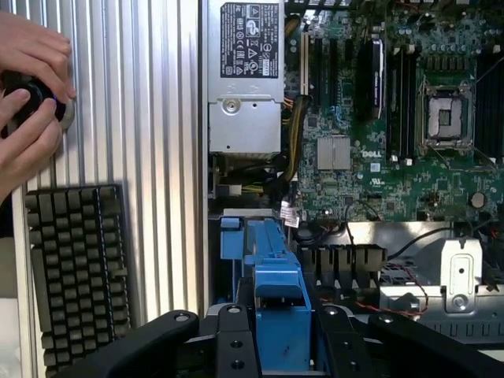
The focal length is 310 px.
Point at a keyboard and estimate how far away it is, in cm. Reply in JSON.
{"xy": [75, 267], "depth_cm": 41.3}
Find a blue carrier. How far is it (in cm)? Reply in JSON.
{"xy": [276, 290], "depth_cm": 11.7}
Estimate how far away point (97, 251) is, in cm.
40.6
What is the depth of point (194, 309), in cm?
45.4
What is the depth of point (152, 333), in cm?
9.1
